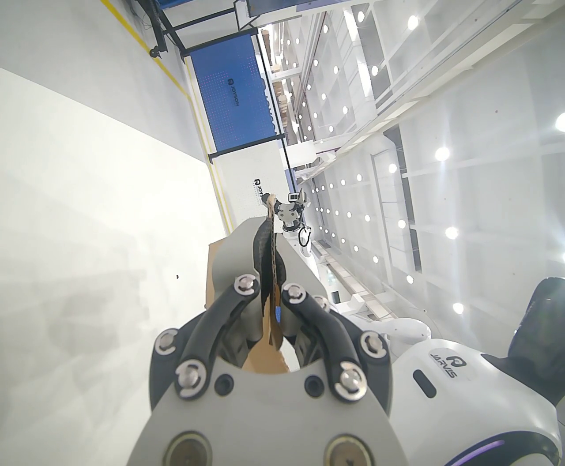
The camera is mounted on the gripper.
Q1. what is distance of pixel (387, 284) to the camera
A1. Approximately 19.1 feet

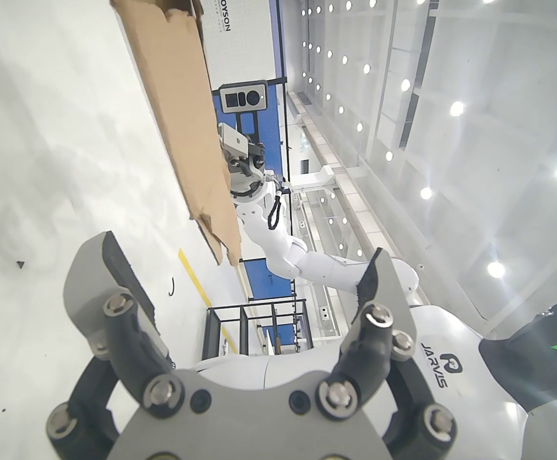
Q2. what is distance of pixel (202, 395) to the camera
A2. Approximately 0.2 feet

